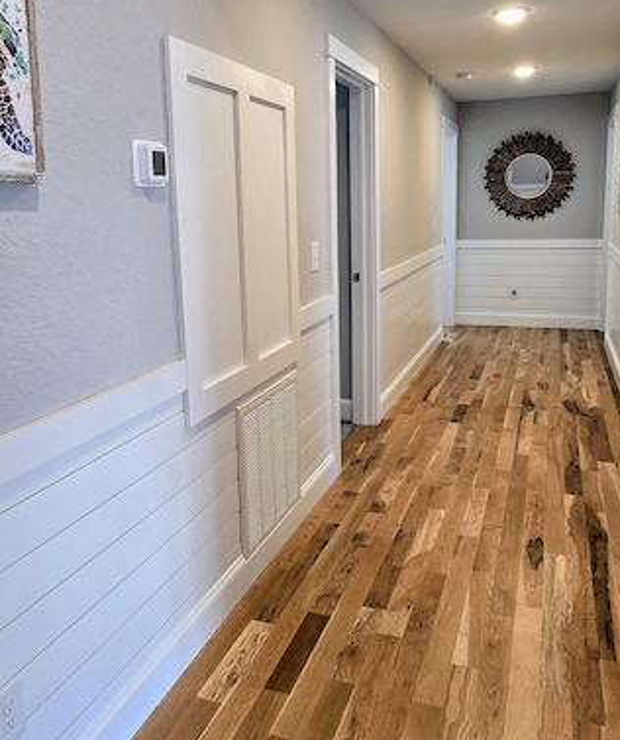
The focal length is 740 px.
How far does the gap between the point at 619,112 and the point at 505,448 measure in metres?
3.40

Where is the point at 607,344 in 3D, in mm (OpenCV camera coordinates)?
(2549, -209, 6374)

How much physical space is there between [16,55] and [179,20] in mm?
769

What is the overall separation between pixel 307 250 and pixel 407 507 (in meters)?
1.22

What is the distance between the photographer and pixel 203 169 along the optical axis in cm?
222

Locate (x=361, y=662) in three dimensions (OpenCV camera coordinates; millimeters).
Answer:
(155, 873, 2191)

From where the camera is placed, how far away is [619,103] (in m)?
5.99

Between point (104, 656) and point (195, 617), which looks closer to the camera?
point (104, 656)

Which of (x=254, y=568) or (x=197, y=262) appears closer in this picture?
(x=197, y=262)

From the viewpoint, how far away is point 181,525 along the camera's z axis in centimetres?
217

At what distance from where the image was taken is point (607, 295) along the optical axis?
22.1 ft

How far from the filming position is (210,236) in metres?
2.27

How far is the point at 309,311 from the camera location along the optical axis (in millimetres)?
3235

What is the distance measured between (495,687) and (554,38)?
411cm

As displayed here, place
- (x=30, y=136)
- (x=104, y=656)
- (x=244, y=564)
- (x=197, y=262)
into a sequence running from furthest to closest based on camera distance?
(x=244, y=564) → (x=197, y=262) → (x=104, y=656) → (x=30, y=136)

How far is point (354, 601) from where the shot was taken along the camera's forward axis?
2.54m

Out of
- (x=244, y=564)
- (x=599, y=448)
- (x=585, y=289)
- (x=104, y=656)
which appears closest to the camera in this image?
(x=104, y=656)

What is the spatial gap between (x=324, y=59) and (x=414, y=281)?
8.98 feet

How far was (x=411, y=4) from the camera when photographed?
3.86 meters

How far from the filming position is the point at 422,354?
20.9 feet

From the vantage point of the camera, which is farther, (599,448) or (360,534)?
(599,448)

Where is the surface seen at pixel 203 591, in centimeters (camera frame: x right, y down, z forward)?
(-34, 70, 232)

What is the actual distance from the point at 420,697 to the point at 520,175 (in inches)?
264
